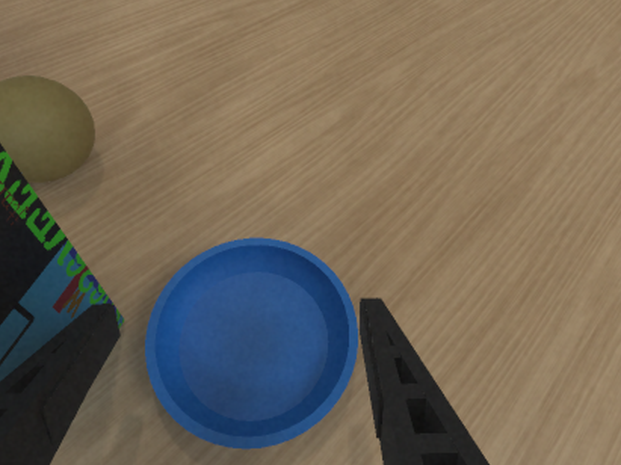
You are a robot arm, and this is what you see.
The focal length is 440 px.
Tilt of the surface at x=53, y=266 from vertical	0 deg
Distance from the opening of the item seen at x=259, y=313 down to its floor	1.0 cm
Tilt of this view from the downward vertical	31 deg
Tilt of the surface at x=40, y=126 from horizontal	47 deg
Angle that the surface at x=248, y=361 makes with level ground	0 deg
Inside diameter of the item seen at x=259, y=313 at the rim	5.9 cm
